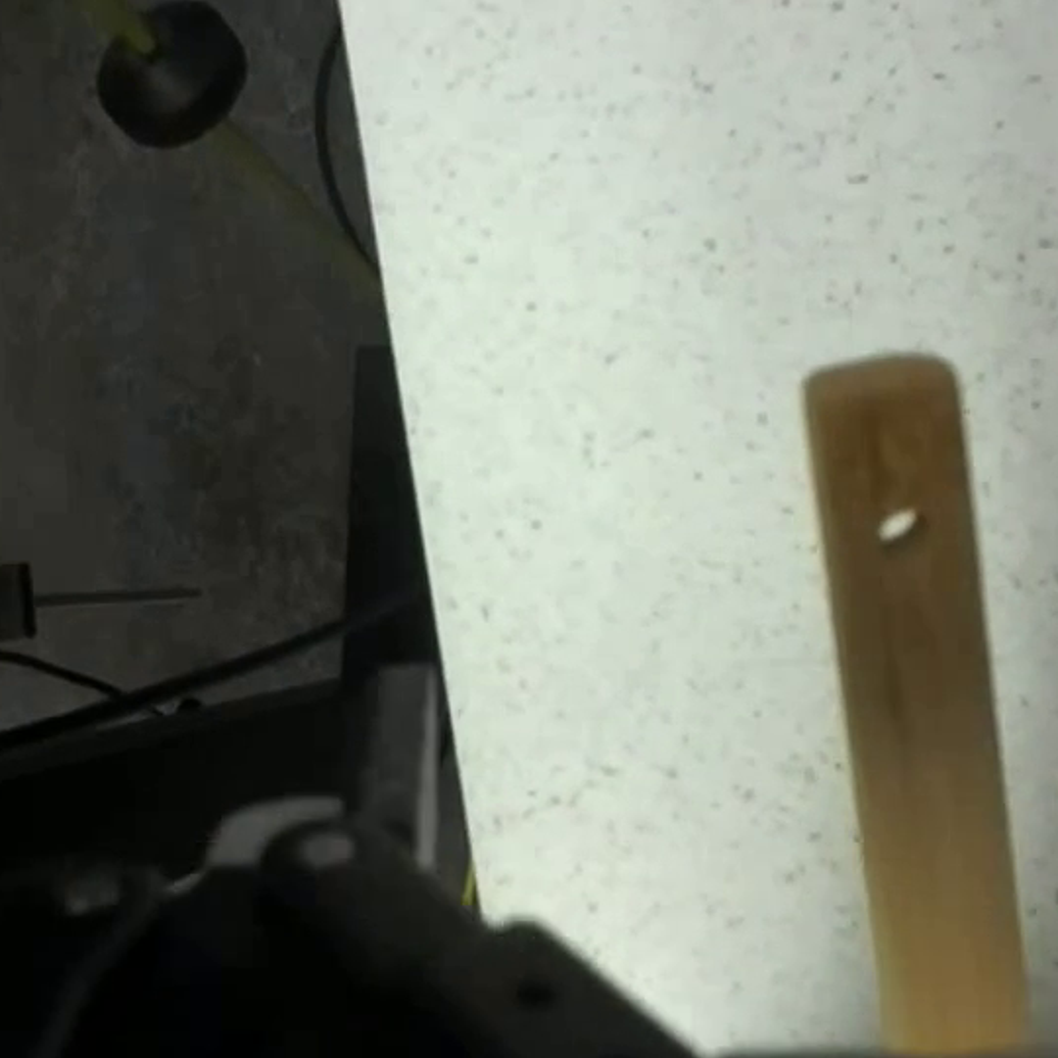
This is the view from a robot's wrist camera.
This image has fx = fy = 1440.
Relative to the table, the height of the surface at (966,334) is 0 mm.
